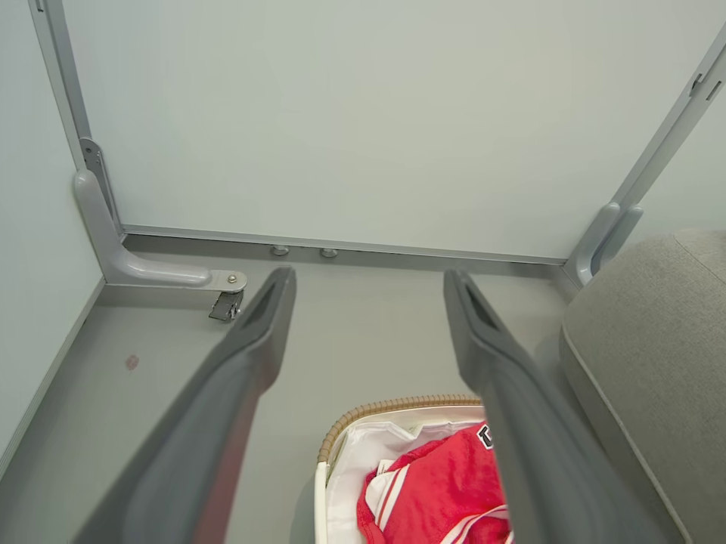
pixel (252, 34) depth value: 47.3cm
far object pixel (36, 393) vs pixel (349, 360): Pixel (349, 360)
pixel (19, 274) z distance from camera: 35.9cm
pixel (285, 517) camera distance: 44.3cm
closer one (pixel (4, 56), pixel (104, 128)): Pixel (4, 56)
